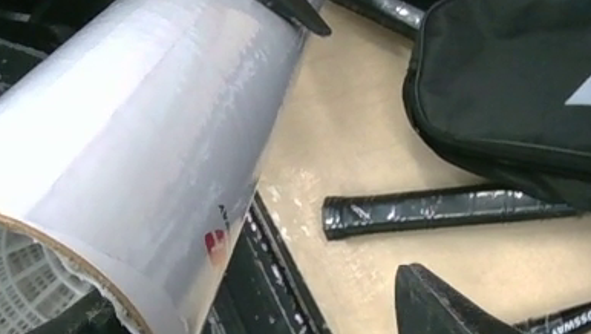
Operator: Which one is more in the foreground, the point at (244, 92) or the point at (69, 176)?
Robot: The point at (69, 176), by the look of it.
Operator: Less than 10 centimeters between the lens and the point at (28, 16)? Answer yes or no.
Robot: No
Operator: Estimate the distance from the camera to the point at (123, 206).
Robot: 12.2 centimeters.
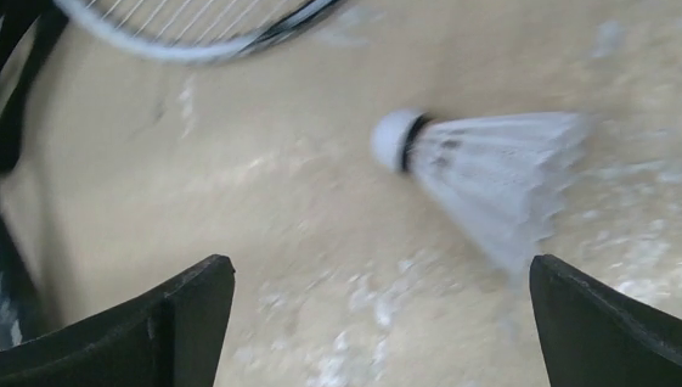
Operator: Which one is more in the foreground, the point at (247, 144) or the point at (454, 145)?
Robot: The point at (454, 145), by the look of it.
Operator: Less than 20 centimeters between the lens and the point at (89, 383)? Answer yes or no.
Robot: Yes
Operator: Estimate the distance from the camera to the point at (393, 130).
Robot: 21.2 centimeters.
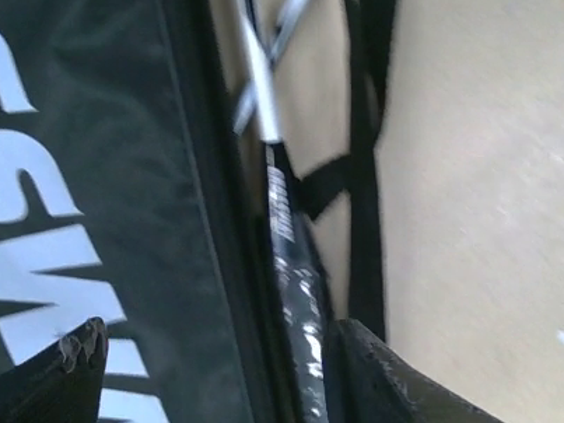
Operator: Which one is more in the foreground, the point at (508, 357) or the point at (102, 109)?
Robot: The point at (102, 109), by the look of it.
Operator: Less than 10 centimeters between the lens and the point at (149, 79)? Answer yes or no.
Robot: No
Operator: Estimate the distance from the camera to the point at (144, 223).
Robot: 23.0 centimeters.
